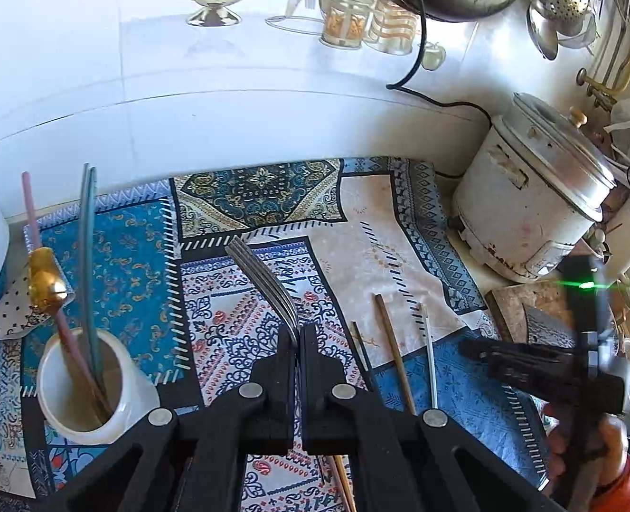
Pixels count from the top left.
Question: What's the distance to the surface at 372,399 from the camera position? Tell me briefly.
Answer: Around 0.074 meters.

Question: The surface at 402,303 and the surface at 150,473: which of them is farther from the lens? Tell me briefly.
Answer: Looks like the surface at 402,303.

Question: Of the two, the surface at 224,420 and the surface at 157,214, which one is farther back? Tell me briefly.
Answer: Probably the surface at 157,214.

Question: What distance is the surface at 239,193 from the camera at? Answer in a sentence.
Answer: The depth is 0.389 meters.

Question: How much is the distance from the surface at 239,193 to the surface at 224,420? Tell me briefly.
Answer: approx 0.359 meters

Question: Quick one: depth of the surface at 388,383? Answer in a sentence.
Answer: Its depth is about 0.295 meters.

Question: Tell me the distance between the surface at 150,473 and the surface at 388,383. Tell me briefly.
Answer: Estimated: 0.294 meters.

